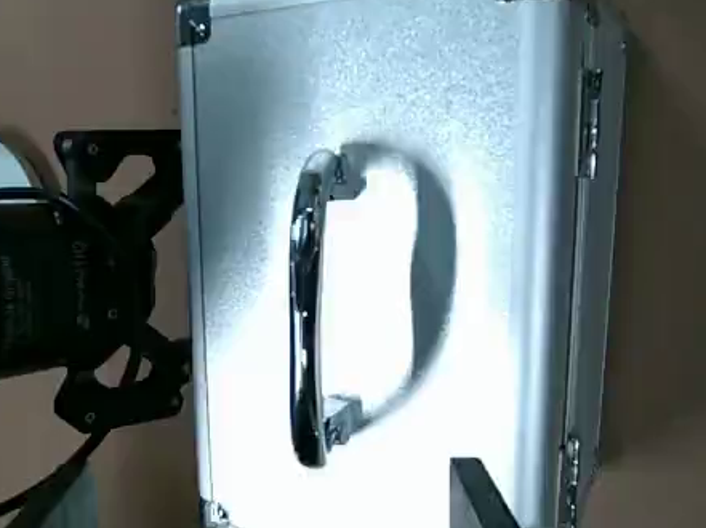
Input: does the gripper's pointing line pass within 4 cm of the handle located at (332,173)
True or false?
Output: false
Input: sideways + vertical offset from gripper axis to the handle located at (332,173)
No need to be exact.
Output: The gripper should go 0.02 m to the right and 0.07 m up.
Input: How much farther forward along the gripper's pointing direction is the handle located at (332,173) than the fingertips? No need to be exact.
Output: Still 0.06 m.
